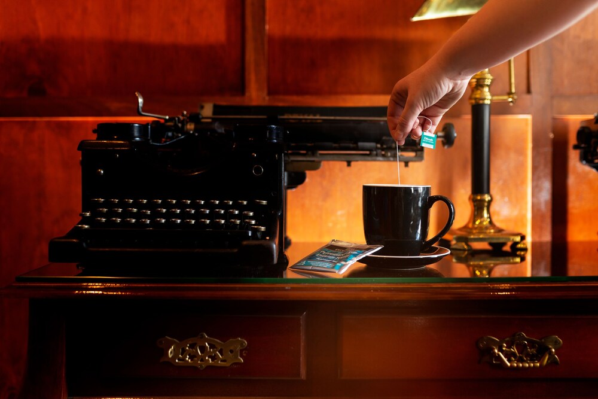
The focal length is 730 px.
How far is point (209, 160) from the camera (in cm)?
102.9
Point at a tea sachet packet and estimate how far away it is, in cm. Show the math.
Pixel: (335, 256)
Edges: (290, 267), (382, 246)
Size in the image = √((382 - 290)² + (267 - 246)²) = 94 px
True size ≈ 12.9 cm
Depth = focal length · true size / size in the image = 730 · 12.9 / 94 = 100.2 cm
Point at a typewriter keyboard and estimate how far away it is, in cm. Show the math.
Pixel: (179, 214)
Edges: (82, 212), (267, 216)
Size in the image = √((267 - 82)² + (216 - 212)²) = 185 px
True size ≈ 25.3 cm
Depth = focal length · true size / size in the image = 730 · 25.3 / 185 = 99.8 cm
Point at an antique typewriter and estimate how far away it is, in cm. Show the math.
Pixel: (210, 183)
Edges: (52, 240), (449, 126)
Size in the image = √((449 - 52)² + (240 - 126)²) = 413 px
True size ≈ 57.8 cm
Depth = focal length · true size / size in the image = 730 · 57.8 / 413 = 102.2 cm
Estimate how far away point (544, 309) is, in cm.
93.0
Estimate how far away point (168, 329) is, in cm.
91.5
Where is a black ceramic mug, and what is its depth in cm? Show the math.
Pixel: (401, 218)
Edges: (364, 209), (450, 227)
Size in the image = √((450 - 364)² + (227 - 209)²) = 88 px
True size ≈ 12.3 cm
Depth = focal length · true size / size in the image = 730 · 12.3 / 88 = 102.0 cm
